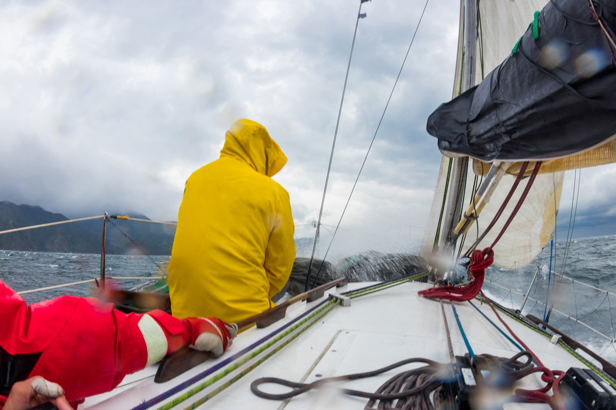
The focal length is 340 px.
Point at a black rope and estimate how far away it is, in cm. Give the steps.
Position in the image: (379, 394)
Endpoints: (250, 389), (444, 374)
Size in the image = sqrt((444 - 250)^2 + (389 - 374)^2) = 195 px
Physical size ≈ 65.4 cm
Depth = focal length * physical size / size in the image = 340 * 65.4 / 195 = 114.0 cm
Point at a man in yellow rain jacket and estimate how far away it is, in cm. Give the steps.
Position in the image: (233, 231)
Endpoints: (215, 316), (255, 123)
Size in the image = sqrt((255 - 215)^2 + (316 - 123)^2) = 197 px
Physical size ≈ 86.3 cm
Depth = focal length * physical size / size in the image = 340 * 86.3 / 197 = 148.9 cm
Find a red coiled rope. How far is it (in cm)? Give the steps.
Position in the image: (486, 253)
Endpoints: (450, 300), (541, 161)
Size in the image = sqrt((541 - 450)^2 + (300 - 161)^2) = 166 px
Physical size ≈ 108.6 cm
Depth = focal length * physical size / size in the image = 340 * 108.6 / 166 = 222.4 cm
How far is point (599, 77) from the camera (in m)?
1.267
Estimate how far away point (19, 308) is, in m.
0.822
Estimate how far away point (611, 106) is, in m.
1.272
